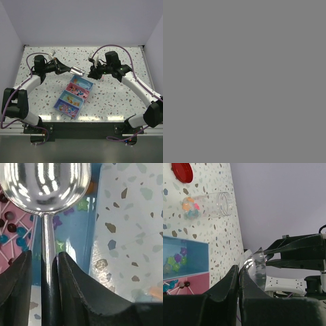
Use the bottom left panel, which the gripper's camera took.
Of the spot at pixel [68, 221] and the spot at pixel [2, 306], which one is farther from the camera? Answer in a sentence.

When the spot at pixel [2, 306] and the spot at pixel [68, 221] are compared by camera distance, the farther is the spot at pixel [68, 221].

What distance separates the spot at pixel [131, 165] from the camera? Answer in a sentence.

Along the camera's viewing axis, the spot at pixel [131, 165] is 0.382 metres out.

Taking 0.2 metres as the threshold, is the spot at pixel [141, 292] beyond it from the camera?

Yes.

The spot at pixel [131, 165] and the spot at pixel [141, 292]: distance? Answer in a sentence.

Between the spot at pixel [131, 165] and the spot at pixel [141, 292], the distance is 0.191 metres.

